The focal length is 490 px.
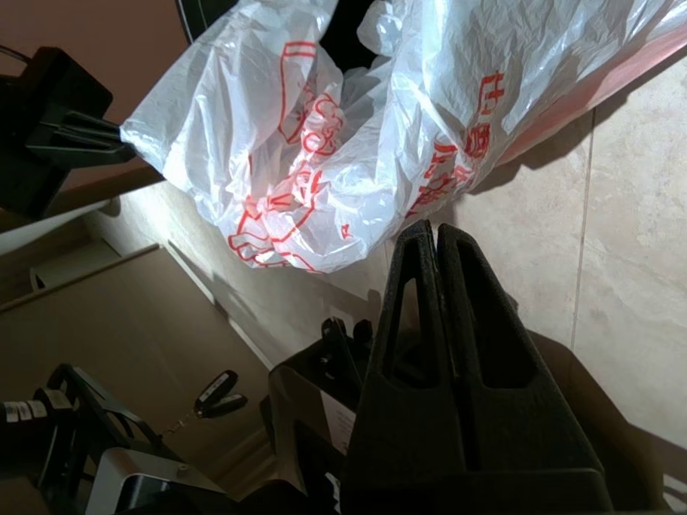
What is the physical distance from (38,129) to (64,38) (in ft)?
1.526

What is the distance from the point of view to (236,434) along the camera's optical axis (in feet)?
4.257

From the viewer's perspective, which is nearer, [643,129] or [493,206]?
[643,129]

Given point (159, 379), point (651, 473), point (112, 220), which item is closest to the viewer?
point (651, 473)

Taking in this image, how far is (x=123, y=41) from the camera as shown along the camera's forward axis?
0.765m

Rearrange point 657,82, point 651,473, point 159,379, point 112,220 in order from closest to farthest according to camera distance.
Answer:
1. point 657,82
2. point 651,473
3. point 159,379
4. point 112,220

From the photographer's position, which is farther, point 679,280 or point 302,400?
point 302,400

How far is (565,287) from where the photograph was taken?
0.549 meters

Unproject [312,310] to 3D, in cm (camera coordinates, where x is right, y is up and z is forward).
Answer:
(-6.5, -11.4, 106.0)

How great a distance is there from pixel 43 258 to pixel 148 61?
197.7 centimetres

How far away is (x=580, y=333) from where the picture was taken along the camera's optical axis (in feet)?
1.827

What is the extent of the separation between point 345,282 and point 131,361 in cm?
76.7

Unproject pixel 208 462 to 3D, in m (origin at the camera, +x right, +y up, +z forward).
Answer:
(-0.331, -0.505, 1.243)

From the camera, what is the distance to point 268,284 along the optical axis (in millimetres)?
1180

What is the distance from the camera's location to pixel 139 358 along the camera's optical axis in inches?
54.53

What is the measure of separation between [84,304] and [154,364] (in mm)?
265

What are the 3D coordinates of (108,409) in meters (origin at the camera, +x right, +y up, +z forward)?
(-0.286, -0.187, 0.633)

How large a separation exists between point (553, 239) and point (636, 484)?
0.323 m

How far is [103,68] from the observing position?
0.763 m

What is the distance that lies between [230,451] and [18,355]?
1.916 feet

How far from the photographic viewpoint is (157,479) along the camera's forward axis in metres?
0.513

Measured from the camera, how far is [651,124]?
0.406 meters

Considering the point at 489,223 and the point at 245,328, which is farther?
the point at 245,328
